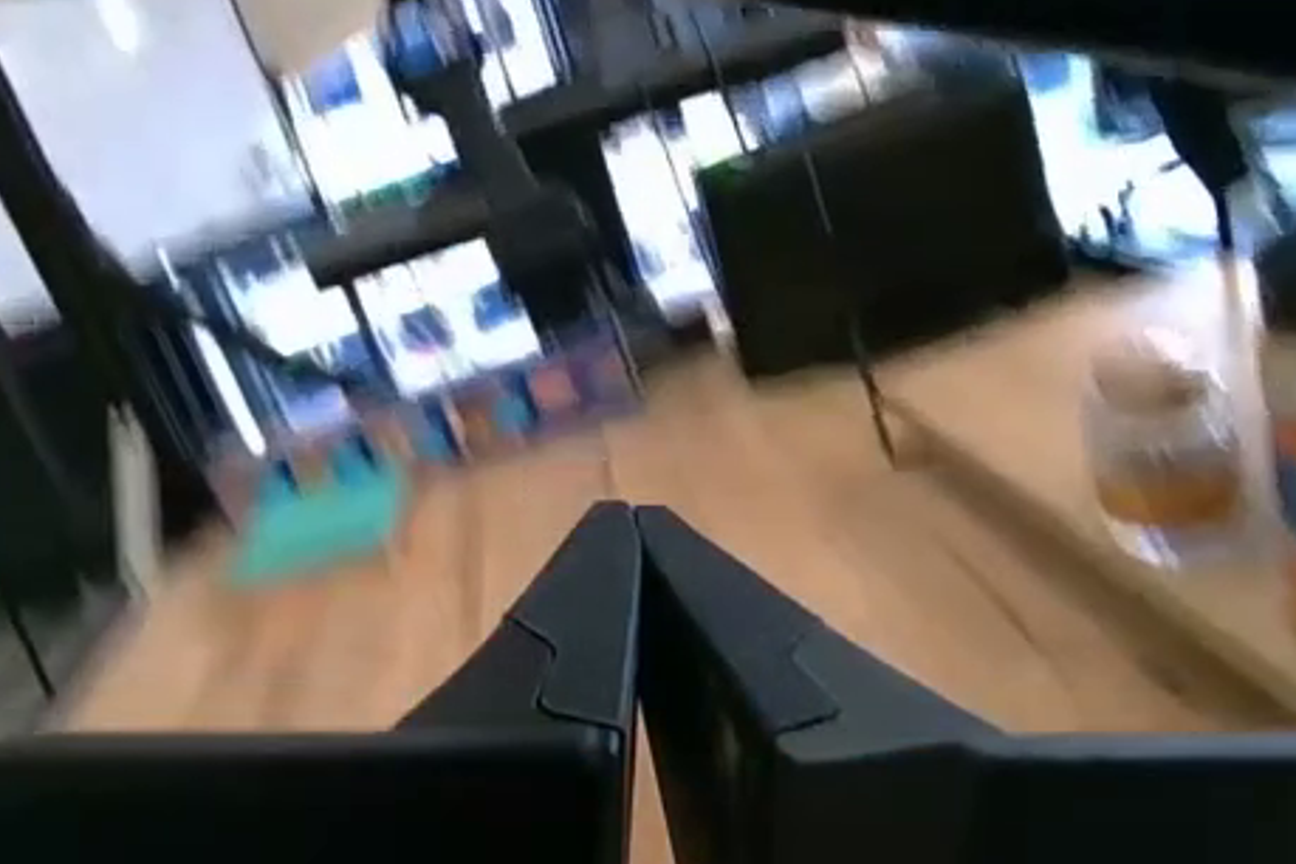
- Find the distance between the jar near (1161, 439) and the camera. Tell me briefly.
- Depth: 0.279m.
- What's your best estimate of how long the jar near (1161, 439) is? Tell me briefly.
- My estimate is 0.072m.
